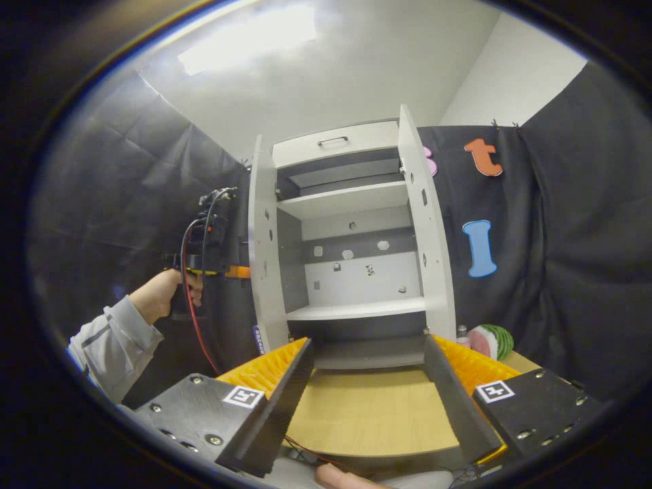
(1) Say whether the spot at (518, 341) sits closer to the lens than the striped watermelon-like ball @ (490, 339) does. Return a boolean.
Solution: false
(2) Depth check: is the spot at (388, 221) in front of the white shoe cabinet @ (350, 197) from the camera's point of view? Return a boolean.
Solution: false
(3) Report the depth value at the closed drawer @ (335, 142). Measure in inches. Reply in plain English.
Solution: 25.0 in.
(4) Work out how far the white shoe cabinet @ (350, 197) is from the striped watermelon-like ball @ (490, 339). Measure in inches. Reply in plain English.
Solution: I'd say 26.9 in.
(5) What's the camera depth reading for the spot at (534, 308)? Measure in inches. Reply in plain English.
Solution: 22.2 in, roughly.
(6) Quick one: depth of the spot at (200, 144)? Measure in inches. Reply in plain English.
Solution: 26.5 in or so.
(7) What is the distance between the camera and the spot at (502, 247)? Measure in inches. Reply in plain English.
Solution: I'd estimate 25.9 in.
